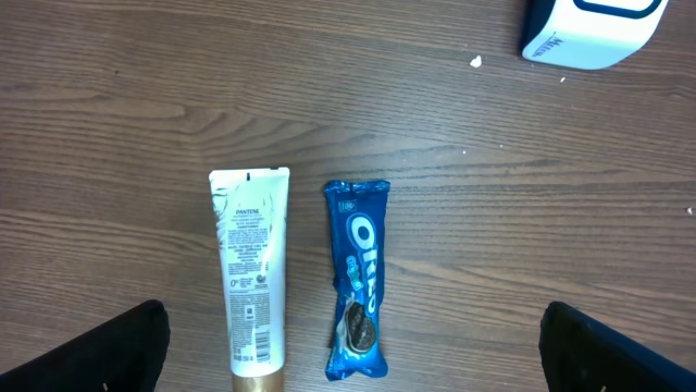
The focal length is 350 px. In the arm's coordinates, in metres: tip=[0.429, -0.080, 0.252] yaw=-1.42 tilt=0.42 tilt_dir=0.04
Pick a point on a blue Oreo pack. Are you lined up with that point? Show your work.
Blue Oreo pack: at (356, 199)
Spot straight below the gripper: (337, 225)
Gap right in the image ≈ 0.018 m
Gap up in the image ≈ 0.024 m
Image right, in the arm's axes = (cos(yaw), sin(yaw)) = (cos(-1.42), sin(-1.42)) = (0.150, -0.989)
Image up, in the arm's axes = (-sin(yaw), cos(yaw)) = (0.989, 0.150)
Move = gap right × image right + gap up × image up = 0.018 × (0.150, -0.989) + 0.024 × (0.989, 0.150) = (0.026, -0.014) m
New position = tip + move = (0.429, -0.080) + (0.026, -0.014) = (0.455, -0.094) m
Length of the move = √(0.026² + (-0.014)²) = 0.030 m
Lined up (within 0.02 m)? 0.030 ≥ 0.02, so no
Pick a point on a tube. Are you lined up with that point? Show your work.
Tube: at (250, 190)
Spot straight below the gripper: (337, 225)
Gap right in the image ≈ -0.083 m
Gap up in the image ≈ 0.032 m
Image right, in the arm's axes = (cos(yaw), sin(yaw)) = (cos(-1.42), sin(-1.42)) = (0.150, -0.989)
Image up, in the arm's axes = (-sin(yaw), cos(yaw)) = (0.989, 0.150)
Move = gap right × image right + gap up × image up = -0.083 × (0.150, -0.989) + 0.032 × (0.989, 0.150) = (0.019, 0.087) m
New position = tip + move = (0.429, -0.080) + (0.019, 0.087) = (0.448, 0.007) m
Length of the move = √(0.019² + 0.087²) = 0.089 m
Lined up (within 0.02 m)? 0.089 ≥ 0.02, so no
